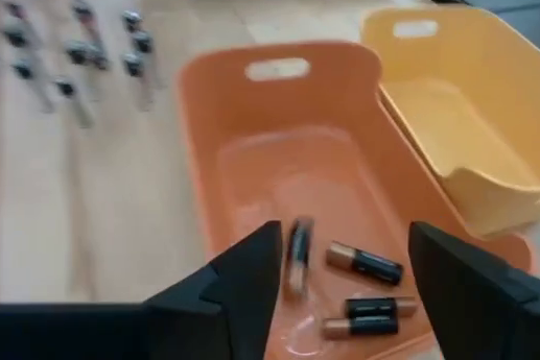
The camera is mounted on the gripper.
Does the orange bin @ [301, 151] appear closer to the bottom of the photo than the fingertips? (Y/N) N.
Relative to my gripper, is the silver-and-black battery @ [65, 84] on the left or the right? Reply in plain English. I'd say left.
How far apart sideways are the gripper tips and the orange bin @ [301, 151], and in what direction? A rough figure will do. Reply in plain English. About 2 centimetres to the left.
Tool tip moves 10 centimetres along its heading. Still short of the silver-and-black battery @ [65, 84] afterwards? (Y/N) Y.
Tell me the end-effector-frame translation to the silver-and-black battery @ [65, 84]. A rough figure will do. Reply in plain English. You'd move 19 centimetres to the left, 3 centimetres up and 15 centimetres forward.
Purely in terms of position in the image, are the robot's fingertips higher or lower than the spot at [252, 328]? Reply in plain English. In the image, the robot's fingertips appear higher than the spot at [252, 328].
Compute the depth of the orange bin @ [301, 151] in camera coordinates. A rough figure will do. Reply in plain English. Close to 28 centimetres.
